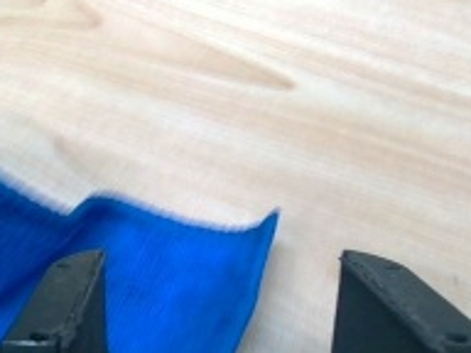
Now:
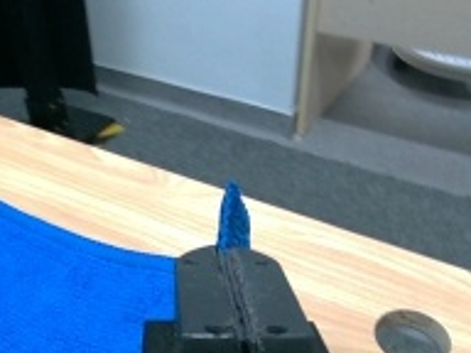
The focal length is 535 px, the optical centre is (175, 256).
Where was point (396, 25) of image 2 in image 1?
out of view
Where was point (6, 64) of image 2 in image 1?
out of view
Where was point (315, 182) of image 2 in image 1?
out of view
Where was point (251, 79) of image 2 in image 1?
out of view
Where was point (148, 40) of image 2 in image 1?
out of view
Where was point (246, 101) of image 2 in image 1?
out of view
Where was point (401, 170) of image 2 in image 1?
out of view
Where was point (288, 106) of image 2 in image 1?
out of view
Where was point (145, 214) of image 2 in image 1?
out of view
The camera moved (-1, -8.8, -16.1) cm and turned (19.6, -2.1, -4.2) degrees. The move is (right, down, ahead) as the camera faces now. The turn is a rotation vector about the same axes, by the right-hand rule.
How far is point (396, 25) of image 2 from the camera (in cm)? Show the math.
Same point in image 1: out of view, so can't triangulate
Estimated depth ≈ 130.2 cm
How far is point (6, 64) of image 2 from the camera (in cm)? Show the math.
Same point in image 1: out of view, so can't triangulate
Estimated depth ≈ 185.5 cm
